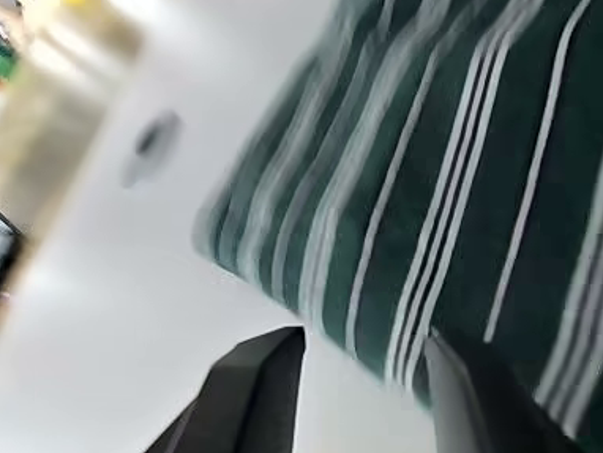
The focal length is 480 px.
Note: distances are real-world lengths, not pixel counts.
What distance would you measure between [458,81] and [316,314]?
0.085 metres

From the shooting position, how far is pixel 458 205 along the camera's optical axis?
0.128 m

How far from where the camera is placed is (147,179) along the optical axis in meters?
0.313

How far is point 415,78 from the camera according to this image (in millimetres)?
167

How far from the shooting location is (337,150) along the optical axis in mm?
179

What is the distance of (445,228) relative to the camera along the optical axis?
128 millimetres

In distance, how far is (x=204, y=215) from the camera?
0.766ft

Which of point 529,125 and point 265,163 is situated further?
point 265,163

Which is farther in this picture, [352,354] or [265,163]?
[265,163]

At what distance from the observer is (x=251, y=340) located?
0.276 ft

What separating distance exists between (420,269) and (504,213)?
26 mm

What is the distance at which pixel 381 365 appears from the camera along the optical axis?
0.420ft

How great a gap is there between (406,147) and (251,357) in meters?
0.098

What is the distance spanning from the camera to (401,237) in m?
0.137

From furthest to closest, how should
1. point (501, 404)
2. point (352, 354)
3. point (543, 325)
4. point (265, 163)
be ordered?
point (265, 163)
point (352, 354)
point (543, 325)
point (501, 404)

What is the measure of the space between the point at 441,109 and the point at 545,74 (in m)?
0.031

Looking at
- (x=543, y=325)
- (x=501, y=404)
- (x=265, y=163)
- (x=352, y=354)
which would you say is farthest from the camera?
(x=265, y=163)

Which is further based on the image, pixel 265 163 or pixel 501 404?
pixel 265 163

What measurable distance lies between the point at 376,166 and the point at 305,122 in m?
0.057

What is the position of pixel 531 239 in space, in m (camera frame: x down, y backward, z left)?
(0.003, -0.110, -0.055)

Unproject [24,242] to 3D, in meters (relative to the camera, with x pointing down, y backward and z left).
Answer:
(0.017, -0.461, 0.248)

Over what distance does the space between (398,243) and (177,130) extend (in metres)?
0.214

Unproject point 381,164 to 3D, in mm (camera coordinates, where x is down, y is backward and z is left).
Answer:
(-20, -157, -26)
